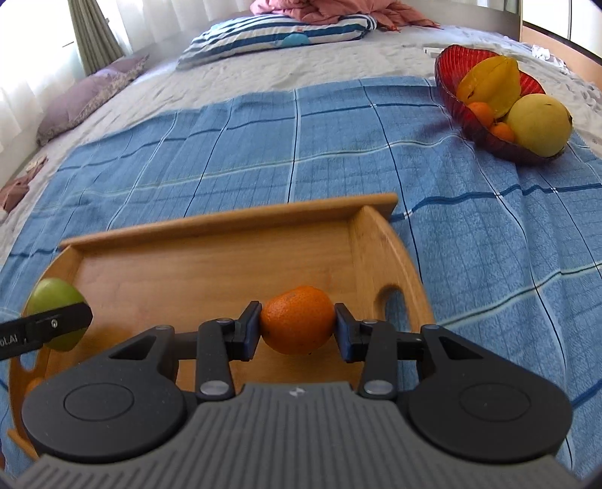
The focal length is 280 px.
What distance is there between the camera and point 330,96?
390 millimetres

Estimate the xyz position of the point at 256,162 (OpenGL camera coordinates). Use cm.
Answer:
(-4.8, 8.8, -31.1)

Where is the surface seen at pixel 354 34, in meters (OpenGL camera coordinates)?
(0.176, 0.644, -0.697)

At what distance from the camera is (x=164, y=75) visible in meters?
0.87

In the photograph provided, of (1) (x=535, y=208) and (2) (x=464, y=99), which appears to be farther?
(2) (x=464, y=99)

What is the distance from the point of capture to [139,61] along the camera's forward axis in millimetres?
1095

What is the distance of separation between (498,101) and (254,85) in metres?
0.46

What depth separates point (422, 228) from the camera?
0.21 meters

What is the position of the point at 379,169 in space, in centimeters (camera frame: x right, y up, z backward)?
(8.3, 7.1, -27.1)

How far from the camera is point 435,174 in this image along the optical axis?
0.24 metres

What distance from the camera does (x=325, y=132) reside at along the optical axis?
0.33 metres

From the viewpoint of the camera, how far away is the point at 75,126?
79.4cm

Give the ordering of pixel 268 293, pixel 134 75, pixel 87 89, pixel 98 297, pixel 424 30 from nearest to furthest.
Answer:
pixel 268 293, pixel 98 297, pixel 424 30, pixel 87 89, pixel 134 75

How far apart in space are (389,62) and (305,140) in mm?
402

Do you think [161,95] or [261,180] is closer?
[261,180]

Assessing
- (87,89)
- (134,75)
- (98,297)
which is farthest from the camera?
(134,75)

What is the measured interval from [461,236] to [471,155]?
12.7cm

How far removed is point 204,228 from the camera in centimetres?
23.4

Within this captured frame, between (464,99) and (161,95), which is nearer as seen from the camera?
(464,99)

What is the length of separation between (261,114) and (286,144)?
103 millimetres

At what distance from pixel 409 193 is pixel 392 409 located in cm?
22.0

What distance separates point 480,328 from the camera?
152 mm

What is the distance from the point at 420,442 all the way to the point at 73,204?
1.570 feet
